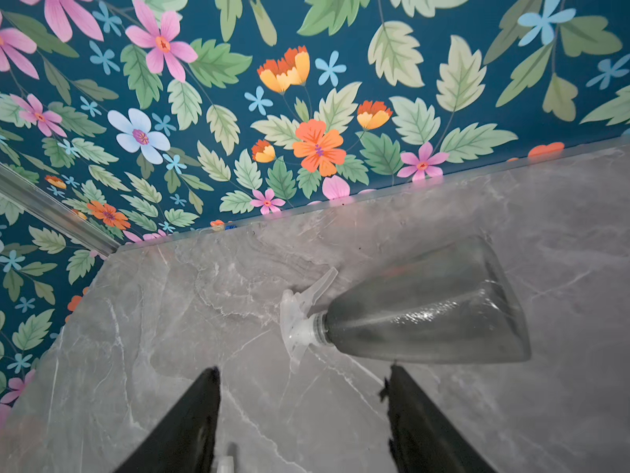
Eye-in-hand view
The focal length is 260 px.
Query: How far would the fingers have to move in a straight line to touch the translucent spray nozzle at <297, 330>?
Result: Distance is 21.1 cm.
